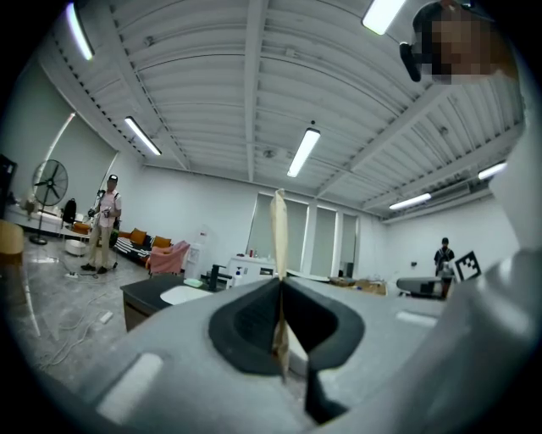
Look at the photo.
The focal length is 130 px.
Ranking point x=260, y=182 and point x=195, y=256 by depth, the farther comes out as point x=260, y=182.
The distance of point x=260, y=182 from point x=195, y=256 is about 2.31m.
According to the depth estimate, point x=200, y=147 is 2.30m from the camera.
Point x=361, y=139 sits 1.56m from the camera.
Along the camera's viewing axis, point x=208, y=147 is 2.32m out.
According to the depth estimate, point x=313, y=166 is 2.50m from the camera.
